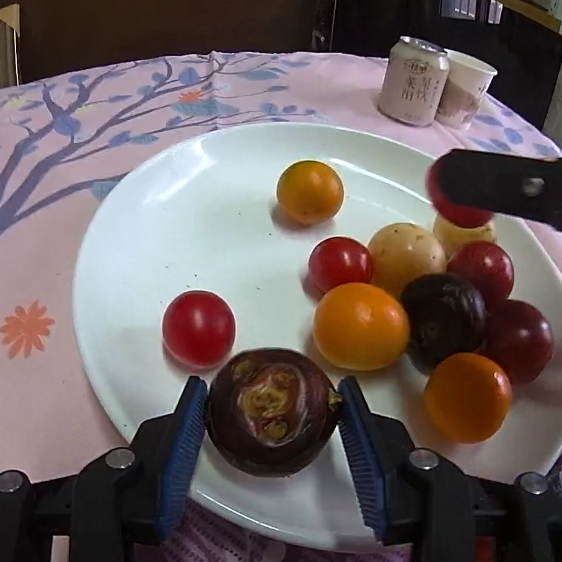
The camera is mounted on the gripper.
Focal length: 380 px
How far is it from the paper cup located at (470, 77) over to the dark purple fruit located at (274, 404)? ~41.2 cm
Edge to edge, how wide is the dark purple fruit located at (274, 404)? ~3.9 cm
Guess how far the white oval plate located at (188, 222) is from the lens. ~20.7 cm
